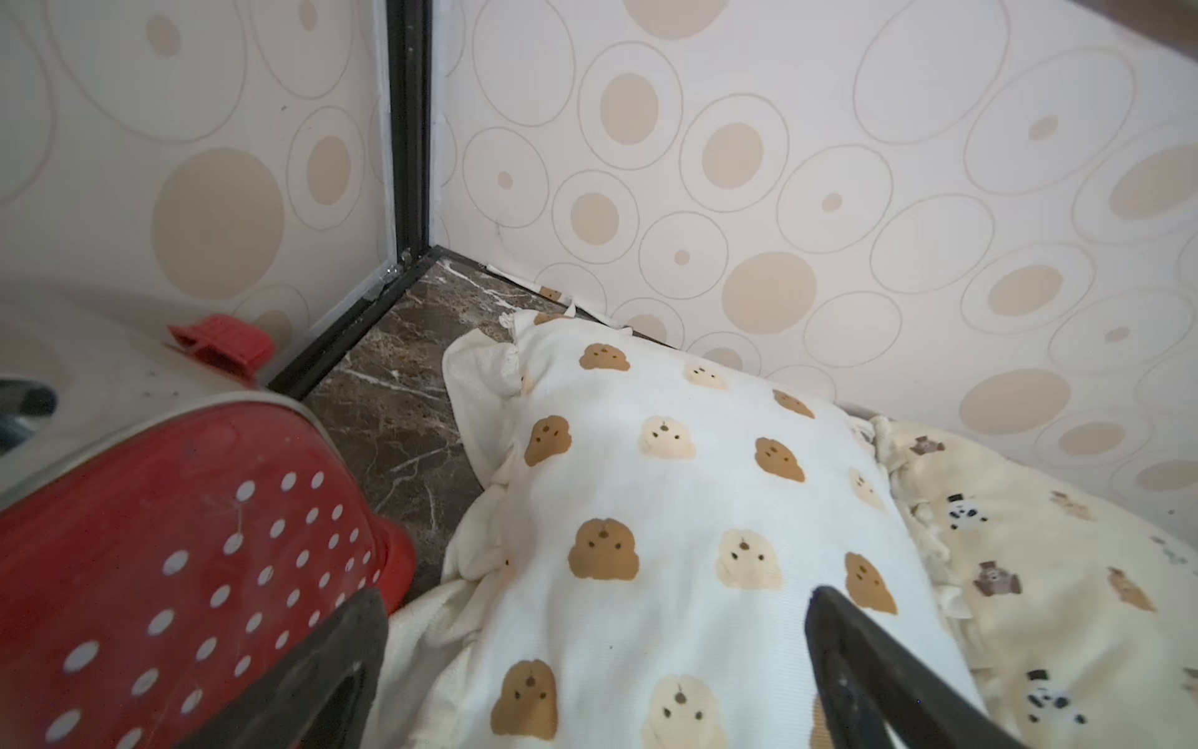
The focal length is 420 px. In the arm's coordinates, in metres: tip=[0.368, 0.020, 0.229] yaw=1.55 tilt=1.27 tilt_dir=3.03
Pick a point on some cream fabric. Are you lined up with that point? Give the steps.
Cream fabric: pixel (1075, 583)
Spot straight below the gripper: (503, 723)
Offset right in the image ~ 0.423 m
Offset up in the image ~ 0.089 m
Image right, in the arm's axes = (cos(yaw), sin(yaw)) = (cos(1.55), sin(1.55)) = (0.021, 1.000)
Image up, in the arm's axes = (-sin(yaw), cos(yaw)) = (-1.000, 0.021)
Move = offset right * image right + offset up * image up = 0.423 * (0.021, 1.000) + 0.089 * (-1.000, 0.021) = (-0.080, 0.425) m
Goal = tip + move = (0.368, 0.020) + (-0.080, 0.425) = (0.288, 0.445) m
Distance to move = sqrt((-0.080)**2 + 0.425**2) = 0.432 m
Lined up (within 0.02 m)? 0.432 >= 0.02, so no
